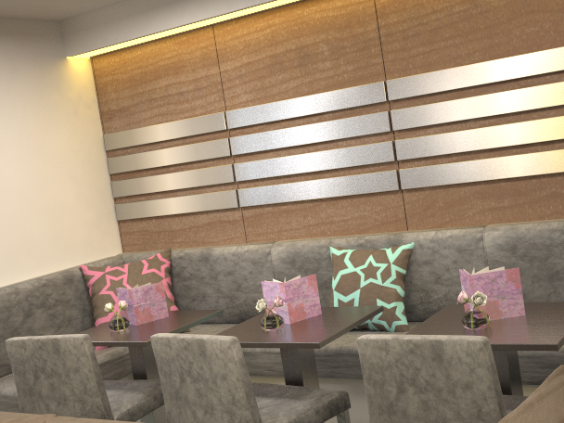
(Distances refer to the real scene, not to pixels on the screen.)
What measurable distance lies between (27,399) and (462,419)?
1690 millimetres

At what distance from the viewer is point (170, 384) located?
273cm

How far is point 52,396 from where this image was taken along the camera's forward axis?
9.88ft

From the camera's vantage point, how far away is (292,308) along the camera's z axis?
121 inches

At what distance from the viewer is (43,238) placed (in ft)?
13.9

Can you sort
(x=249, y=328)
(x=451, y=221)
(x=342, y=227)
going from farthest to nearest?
1. (x=342, y=227)
2. (x=451, y=221)
3. (x=249, y=328)

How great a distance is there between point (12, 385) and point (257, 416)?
59.5 inches

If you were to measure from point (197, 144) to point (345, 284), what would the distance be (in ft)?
3.97

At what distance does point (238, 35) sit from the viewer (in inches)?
161

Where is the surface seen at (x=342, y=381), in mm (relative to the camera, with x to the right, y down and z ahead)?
(260, 731, 3545)

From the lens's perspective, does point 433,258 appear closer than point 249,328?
No

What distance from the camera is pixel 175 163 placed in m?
4.41

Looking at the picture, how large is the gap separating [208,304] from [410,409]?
211 centimetres

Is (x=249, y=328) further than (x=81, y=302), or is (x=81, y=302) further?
(x=81, y=302)

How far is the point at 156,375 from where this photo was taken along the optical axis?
11.4 ft

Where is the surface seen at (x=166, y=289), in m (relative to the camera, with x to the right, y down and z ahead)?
(-0.59, 0.40, 4.17)

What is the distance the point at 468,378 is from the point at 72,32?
315 centimetres

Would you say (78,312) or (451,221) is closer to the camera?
(451,221)

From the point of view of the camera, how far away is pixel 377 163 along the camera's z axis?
12.5ft

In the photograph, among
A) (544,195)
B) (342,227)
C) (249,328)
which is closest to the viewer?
(249,328)

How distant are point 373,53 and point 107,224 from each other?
1859 mm

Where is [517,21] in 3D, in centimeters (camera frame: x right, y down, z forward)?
(96, -78, 339)

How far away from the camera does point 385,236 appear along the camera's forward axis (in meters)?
3.67
